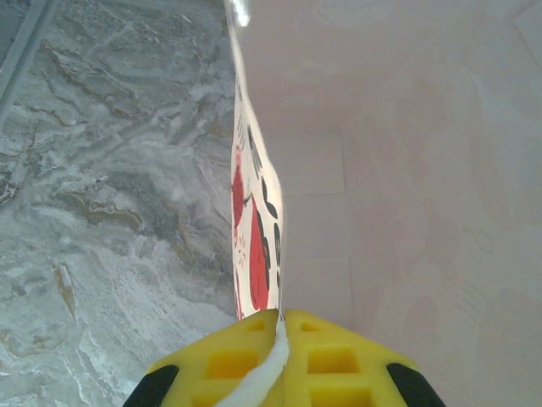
Input: Which of the two, pixel (368, 367) or pixel (26, 207), is further from the camera? Format: JSON
Output: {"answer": "pixel (26, 207)"}
Input: I want the depth gap: how far behind pixel (227, 333) is pixel (145, 192) in centimetres? A rough figure will do. Format: JSON
Output: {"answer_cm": 25}
Input: Is pixel (157, 218) farther from the camera than pixel (255, 355), or is it the other way around? Format: JSON
Output: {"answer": "pixel (157, 218)"}
Input: Please tell me the depth of pixel (11, 181) as seen from the camera. Measure in centimetres. A rough figure will do. Format: JSON
Output: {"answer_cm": 32}
